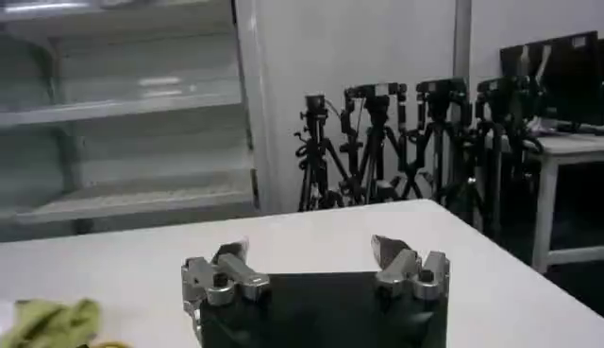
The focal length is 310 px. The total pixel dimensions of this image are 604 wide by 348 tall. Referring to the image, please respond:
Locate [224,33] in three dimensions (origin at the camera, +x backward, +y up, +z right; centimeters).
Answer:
(-145.6, 68.4, -38.2)

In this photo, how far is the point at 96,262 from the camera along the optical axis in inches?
23.31

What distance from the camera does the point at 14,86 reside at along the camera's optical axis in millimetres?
1252

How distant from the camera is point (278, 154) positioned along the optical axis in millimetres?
1703

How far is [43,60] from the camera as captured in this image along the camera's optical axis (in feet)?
4.57

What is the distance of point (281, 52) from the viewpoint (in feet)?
5.30

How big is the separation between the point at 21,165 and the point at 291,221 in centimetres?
123.4

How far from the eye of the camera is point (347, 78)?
1.68m

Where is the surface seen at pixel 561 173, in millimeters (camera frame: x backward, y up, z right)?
(-1311, 28, 1083)

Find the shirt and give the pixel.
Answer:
(51, 321)

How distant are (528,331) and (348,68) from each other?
60.35 inches

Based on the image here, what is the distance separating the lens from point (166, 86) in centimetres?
148.2

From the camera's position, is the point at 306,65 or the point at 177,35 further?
the point at 306,65

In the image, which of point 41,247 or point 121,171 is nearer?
point 41,247

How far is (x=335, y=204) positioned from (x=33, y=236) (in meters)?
1.22

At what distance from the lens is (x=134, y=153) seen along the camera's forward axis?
1502mm

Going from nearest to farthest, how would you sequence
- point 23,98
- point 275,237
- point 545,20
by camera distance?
point 275,237
point 23,98
point 545,20

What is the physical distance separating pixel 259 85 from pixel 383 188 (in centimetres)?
82.6
